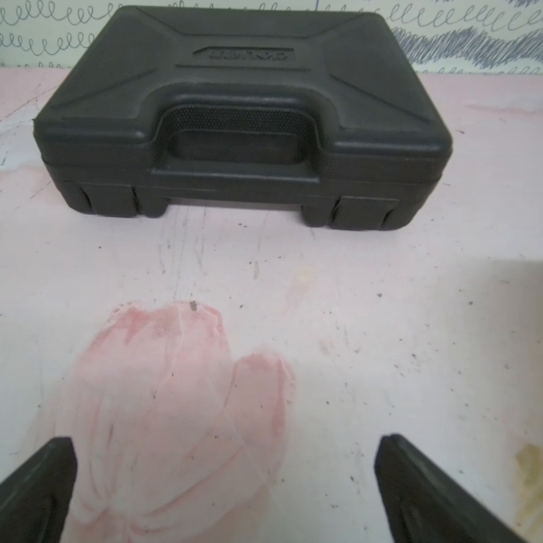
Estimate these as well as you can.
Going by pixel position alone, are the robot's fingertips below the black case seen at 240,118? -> yes
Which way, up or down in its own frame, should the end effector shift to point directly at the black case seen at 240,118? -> up
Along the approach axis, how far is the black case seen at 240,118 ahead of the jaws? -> 154 millimeters
